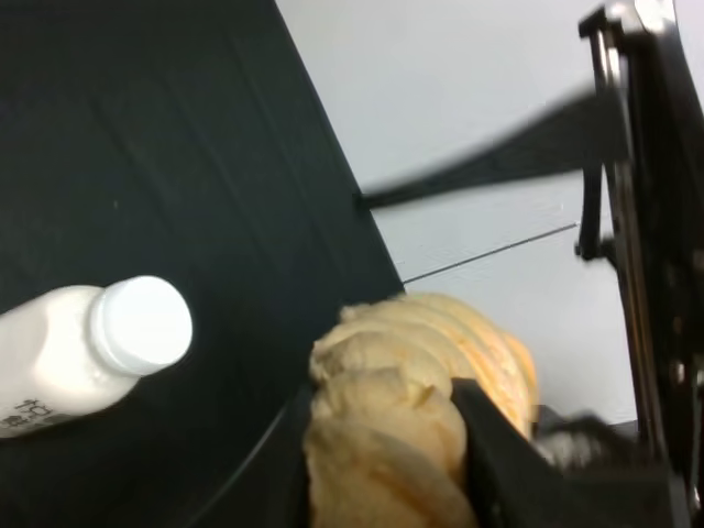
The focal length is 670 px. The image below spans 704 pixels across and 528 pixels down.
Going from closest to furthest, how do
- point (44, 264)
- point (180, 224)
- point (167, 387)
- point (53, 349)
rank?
1. point (53, 349)
2. point (44, 264)
3. point (167, 387)
4. point (180, 224)

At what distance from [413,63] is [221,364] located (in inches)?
17.20

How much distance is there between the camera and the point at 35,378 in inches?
9.57

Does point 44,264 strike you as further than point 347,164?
No

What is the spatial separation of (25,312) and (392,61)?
0.592 meters

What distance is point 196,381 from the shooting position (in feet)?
1.471

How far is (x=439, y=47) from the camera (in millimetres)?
738

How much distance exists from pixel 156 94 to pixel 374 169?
346 mm

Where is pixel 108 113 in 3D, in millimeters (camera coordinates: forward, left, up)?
(457, 164, 99)

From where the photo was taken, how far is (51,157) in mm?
400

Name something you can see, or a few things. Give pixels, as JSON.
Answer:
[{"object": "roll", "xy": [385, 418]}]

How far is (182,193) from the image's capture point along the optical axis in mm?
498

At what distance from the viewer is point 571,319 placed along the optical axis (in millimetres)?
760

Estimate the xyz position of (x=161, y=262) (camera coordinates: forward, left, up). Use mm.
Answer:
(454, 128, -1)

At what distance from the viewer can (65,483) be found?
13.33 inches

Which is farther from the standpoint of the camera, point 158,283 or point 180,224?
point 180,224

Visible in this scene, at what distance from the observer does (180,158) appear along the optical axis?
1.682ft
